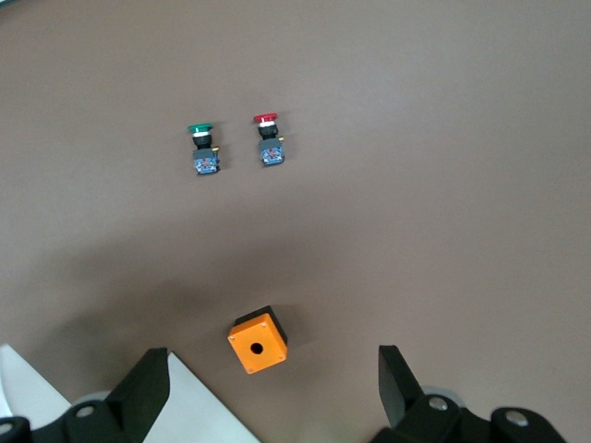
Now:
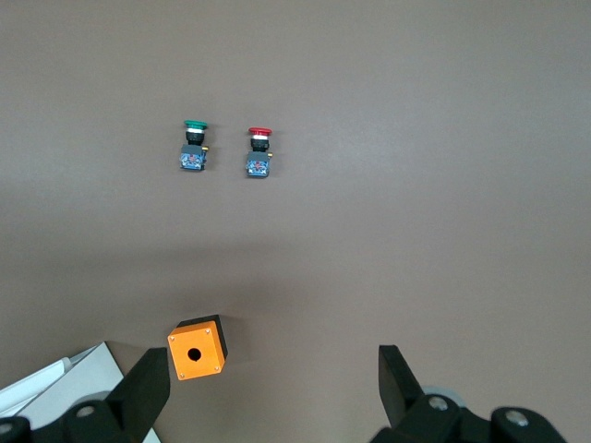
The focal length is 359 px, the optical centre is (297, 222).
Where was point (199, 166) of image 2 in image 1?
[214, 168]
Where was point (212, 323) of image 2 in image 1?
[266, 315]
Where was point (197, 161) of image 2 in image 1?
[211, 164]
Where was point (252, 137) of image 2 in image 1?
[259, 126]
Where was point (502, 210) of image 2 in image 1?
[540, 135]
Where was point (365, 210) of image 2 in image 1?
[391, 171]
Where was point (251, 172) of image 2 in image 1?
[267, 161]
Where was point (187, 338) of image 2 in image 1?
[246, 334]
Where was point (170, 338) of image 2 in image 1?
[230, 338]
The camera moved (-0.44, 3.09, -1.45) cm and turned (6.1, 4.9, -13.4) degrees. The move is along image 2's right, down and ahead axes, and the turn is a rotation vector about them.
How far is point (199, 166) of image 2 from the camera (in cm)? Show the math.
In image 1: (214, 168)
Lens distortion: small
Corrected for the turn = (214, 168) rotated by (-6.1, -4.9, 13.4) degrees = (193, 184)
Parallax in y = 184 − 166 = 18 px
Pixels from centre = 184 − 222 = -38 px
Depth = (focal length × move down − pixels from centre × move ahead) / parallax = (359 × 3.09 − (-38) × (-1.45)) / 18 = (1109.31 − 55.1) / 18 = 1054.21 / 18 = 58.6 cm
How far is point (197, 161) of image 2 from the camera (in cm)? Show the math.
In image 1: (211, 164)
Lens distortion: small
Corrected for the turn = (211, 164) rotated by (-6.1, -4.9, 13.4) degrees = (191, 179)
Parallax in y = 179 − 161 = 18 px
Pixels from centre = 179 − 222 = -43 px
Depth = (focal length × move down − pixels from centre × move ahead) / parallax = (359 × 3.09 − (-43) × (-1.45)) / 18 = (1109.31 − 62.35) / 18 = 1046.96 / 18 = 58.2 cm
